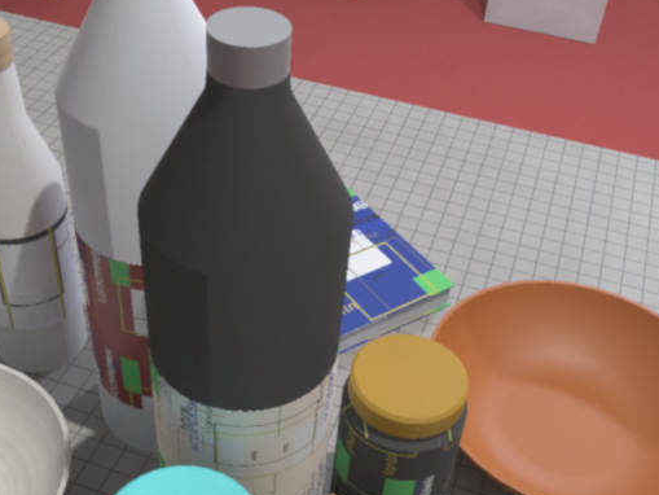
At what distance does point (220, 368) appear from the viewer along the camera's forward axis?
0.366 metres

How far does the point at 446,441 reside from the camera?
441 millimetres

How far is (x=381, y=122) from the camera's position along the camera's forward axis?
0.856 meters

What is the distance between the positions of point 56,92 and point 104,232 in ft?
0.232

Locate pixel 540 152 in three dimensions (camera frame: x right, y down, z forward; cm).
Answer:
(19.4, -8.7, 83.6)

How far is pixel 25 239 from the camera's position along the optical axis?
52.0 centimetres

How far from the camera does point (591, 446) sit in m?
0.573

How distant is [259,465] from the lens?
1.342 feet

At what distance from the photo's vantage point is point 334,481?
19.40 inches

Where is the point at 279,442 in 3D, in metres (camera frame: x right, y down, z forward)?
(-0.023, 0.088, 0.402)

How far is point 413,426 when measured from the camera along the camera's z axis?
1.403 ft

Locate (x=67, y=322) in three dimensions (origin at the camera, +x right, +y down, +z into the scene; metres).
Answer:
(-0.170, 0.048, 0.580)

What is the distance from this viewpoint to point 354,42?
2573mm
